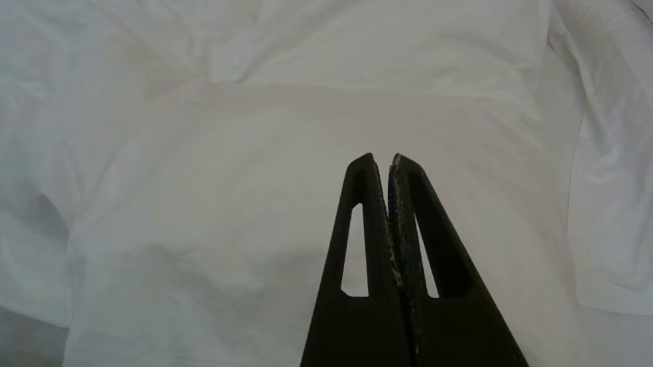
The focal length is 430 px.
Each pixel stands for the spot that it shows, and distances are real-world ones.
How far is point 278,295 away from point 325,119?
0.174m

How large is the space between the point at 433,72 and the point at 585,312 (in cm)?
27.3

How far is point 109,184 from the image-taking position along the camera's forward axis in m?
0.372

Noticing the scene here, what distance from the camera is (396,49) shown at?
1.580 feet

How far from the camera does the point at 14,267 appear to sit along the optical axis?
38.1 cm

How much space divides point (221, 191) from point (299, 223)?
0.244 feet

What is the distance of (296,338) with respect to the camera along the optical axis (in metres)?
0.291

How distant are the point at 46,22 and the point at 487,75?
49.9cm

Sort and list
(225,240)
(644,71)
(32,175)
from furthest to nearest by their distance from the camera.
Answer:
(644,71) → (32,175) → (225,240)

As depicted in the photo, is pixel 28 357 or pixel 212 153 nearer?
pixel 212 153

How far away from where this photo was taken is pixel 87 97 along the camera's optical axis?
43.9 centimetres

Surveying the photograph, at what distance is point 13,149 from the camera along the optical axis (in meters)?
0.401

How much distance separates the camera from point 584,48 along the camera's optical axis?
23.37 inches

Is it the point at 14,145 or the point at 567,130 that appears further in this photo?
the point at 567,130

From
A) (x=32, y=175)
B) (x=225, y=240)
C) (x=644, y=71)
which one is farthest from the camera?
(x=644, y=71)

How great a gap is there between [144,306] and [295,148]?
0.168 metres

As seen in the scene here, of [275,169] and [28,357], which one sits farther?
[28,357]

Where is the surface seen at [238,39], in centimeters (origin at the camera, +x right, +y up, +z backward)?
(-11.3, 18.5, -56.4)

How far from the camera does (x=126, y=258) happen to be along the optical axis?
0.333 metres

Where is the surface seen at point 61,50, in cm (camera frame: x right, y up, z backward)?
(-29.5, 14.9, -50.0)

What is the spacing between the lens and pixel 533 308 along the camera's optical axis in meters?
0.265

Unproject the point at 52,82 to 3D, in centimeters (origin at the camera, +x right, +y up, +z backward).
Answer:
(-28.3, 10.5, -46.4)

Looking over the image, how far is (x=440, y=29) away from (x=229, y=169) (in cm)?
29.9
